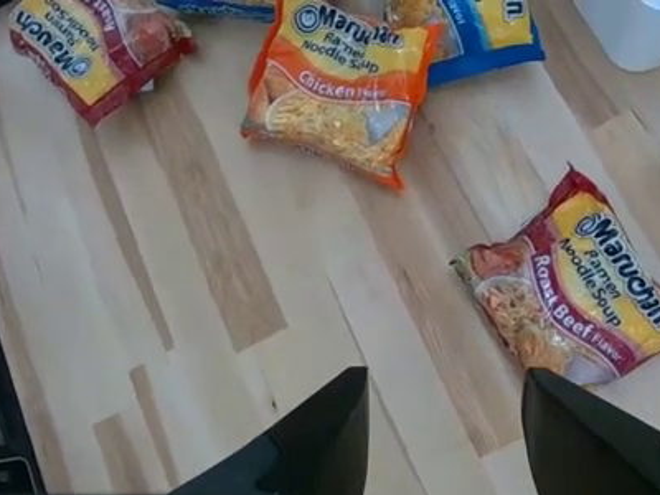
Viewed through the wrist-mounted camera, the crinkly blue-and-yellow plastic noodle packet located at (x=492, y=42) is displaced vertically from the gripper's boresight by ten centimetres up.
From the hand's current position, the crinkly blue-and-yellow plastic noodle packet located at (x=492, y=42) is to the right.
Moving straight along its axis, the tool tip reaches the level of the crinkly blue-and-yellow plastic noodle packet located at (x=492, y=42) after thirty-two centimetres.
